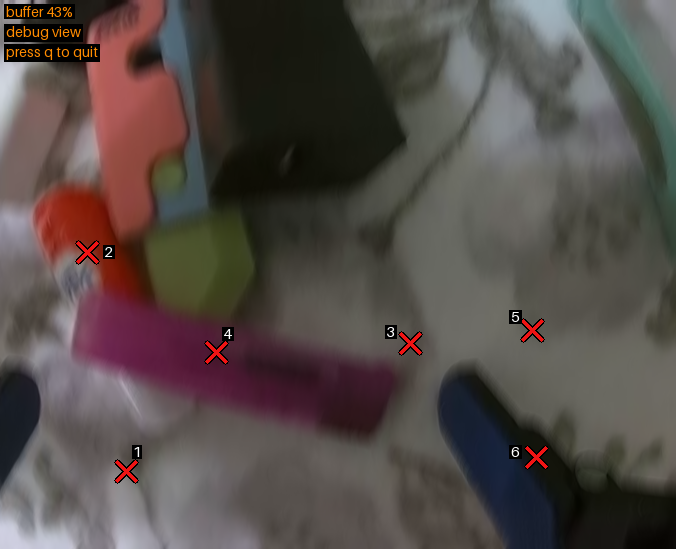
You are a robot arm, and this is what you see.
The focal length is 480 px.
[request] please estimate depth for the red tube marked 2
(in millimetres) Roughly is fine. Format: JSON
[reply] {"estimate_mm": 117}
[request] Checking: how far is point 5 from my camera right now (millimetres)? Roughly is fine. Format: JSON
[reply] {"estimate_mm": 116}
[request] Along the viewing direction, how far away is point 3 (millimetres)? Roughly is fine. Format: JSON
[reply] {"estimate_mm": 122}
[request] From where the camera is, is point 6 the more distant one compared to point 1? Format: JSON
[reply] {"estimate": false}
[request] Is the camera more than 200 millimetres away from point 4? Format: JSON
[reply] {"estimate": false}
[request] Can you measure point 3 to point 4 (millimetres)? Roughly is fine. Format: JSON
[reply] {"estimate_mm": 48}
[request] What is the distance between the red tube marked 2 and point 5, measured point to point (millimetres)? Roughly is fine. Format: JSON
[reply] {"estimate_mm": 119}
